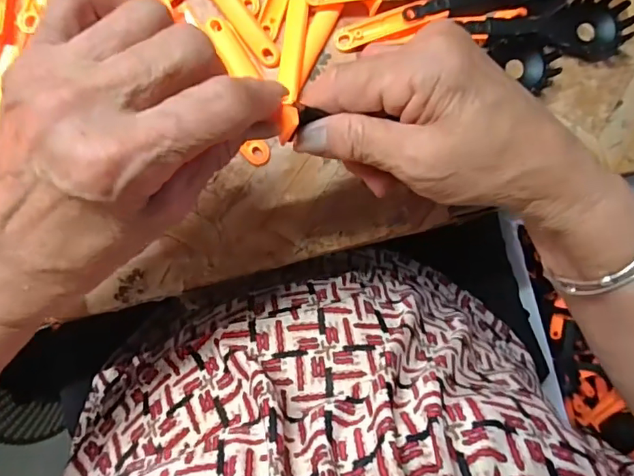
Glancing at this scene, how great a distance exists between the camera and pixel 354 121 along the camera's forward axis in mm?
213

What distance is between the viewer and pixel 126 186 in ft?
0.528

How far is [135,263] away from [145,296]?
0.068 feet

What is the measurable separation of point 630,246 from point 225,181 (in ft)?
0.713

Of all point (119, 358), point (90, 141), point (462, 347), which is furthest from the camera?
point (119, 358)

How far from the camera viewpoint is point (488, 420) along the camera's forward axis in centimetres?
23.0

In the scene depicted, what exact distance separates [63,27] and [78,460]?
25.3 cm

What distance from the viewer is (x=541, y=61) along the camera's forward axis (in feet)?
1.055

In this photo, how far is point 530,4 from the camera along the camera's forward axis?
32.0 cm

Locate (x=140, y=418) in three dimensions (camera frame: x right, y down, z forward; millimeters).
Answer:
(-100, 100, 299)

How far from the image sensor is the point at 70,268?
0.596ft

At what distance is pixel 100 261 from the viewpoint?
0.600 feet

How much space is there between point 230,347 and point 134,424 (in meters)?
0.069

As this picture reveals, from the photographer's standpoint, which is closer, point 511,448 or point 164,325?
point 511,448

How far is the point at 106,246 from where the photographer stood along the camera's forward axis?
179mm

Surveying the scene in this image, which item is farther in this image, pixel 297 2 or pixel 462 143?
pixel 297 2

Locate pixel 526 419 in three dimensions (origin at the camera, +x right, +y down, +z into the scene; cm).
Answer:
(9.5, 8.0, 23.8)

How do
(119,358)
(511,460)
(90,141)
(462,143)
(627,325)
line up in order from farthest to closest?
(119,358) > (627,325) > (511,460) > (462,143) > (90,141)

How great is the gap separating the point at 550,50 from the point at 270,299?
24.8cm

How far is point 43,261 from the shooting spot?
18.0cm

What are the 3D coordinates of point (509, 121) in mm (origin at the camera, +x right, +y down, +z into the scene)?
(76, -47, 194)

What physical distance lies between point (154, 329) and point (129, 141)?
0.954 feet

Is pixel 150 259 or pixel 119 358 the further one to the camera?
pixel 119 358
